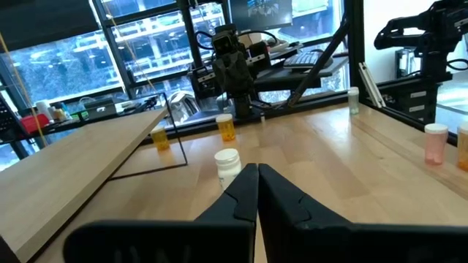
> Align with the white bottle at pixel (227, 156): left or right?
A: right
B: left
B: left
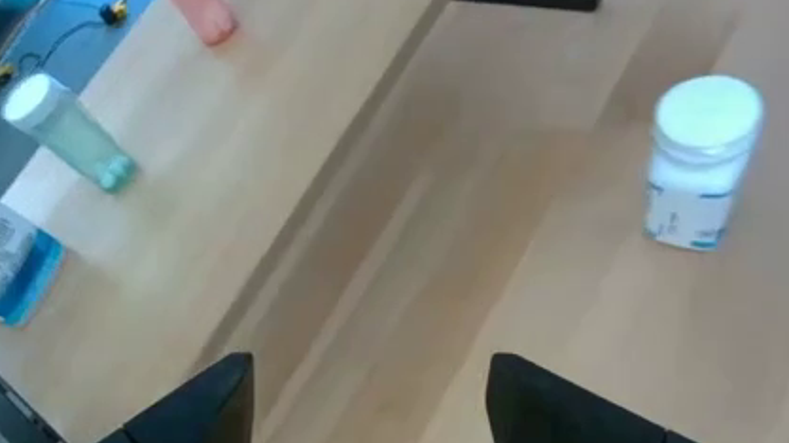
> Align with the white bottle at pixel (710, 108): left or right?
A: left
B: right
B: right
